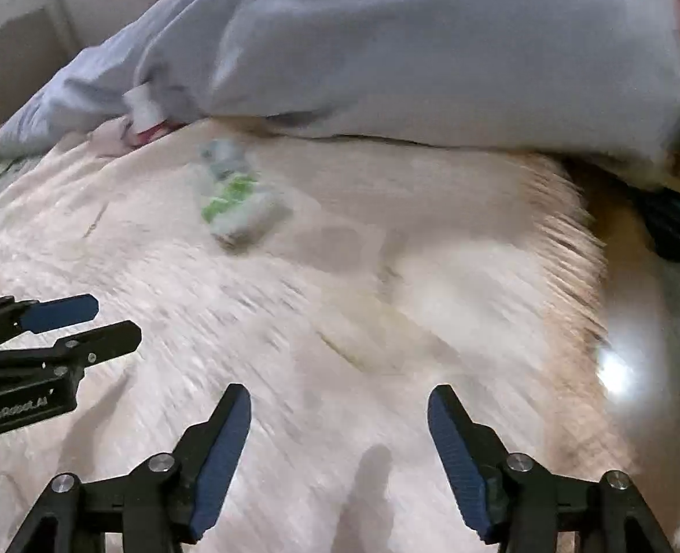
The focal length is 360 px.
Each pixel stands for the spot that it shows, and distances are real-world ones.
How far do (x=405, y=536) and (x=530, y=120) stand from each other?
21.9cm

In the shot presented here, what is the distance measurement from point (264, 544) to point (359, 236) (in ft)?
0.597

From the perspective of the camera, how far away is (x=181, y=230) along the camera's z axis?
298 millimetres

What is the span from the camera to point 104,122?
494 mm

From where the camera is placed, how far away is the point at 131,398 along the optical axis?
0.627ft

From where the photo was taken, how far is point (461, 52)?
15.1cm

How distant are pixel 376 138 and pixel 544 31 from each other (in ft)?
0.474

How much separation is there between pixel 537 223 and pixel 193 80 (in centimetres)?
34.0

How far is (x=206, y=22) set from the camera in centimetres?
25.4

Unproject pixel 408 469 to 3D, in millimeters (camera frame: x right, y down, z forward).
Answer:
(29, 80, 131)

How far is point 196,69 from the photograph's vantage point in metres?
0.293

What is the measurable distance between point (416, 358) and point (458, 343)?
21mm

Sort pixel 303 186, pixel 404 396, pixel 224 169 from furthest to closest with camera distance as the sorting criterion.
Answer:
pixel 224 169, pixel 303 186, pixel 404 396

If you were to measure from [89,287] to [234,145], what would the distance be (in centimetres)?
19.6

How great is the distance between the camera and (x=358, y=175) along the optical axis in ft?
0.803

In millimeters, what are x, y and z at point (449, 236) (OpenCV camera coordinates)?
(63, -23, 198)

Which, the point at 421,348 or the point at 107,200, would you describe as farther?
the point at 107,200

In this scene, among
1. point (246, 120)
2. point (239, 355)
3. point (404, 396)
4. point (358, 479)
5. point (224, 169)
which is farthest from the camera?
point (246, 120)

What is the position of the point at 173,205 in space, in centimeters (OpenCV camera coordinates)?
(-17.0, -7.4, 33.2)

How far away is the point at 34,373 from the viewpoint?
0.105 m

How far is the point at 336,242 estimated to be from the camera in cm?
23.0

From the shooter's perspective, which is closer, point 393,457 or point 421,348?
point 393,457
